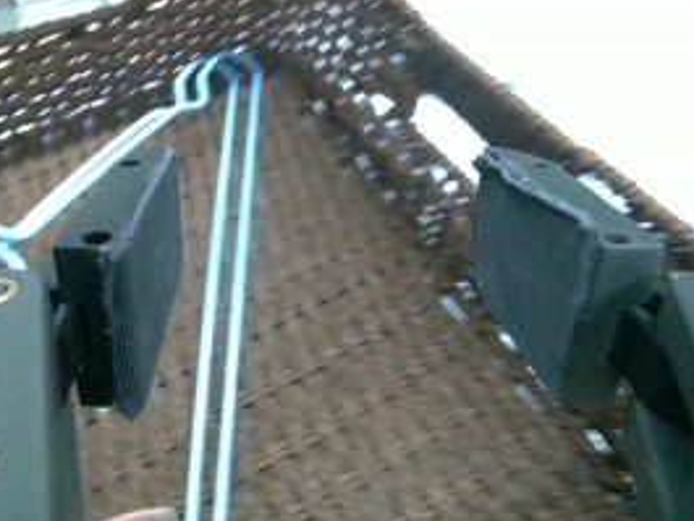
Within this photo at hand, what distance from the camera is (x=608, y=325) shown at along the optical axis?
8.7 centimetres

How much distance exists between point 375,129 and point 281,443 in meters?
0.16

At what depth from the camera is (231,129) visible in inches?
13.28

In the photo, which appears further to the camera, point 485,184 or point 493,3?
point 493,3

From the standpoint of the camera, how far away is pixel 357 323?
27.7 centimetres

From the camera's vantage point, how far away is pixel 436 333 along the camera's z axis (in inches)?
10.95

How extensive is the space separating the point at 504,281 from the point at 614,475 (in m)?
0.18

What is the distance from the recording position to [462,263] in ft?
0.91

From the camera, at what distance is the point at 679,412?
77mm

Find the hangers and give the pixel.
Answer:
[237, 320]

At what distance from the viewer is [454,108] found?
0.24m

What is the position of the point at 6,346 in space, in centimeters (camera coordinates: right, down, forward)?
(-4.0, 1.0, 6.3)

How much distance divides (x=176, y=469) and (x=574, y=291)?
0.632 feet

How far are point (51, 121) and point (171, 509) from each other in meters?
0.24

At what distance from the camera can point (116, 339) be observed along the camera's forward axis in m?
0.08

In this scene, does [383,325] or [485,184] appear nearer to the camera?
[485,184]

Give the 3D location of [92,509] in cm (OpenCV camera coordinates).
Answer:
(-10.0, 9.8, 21.6)

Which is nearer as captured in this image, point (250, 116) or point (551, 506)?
point (551, 506)
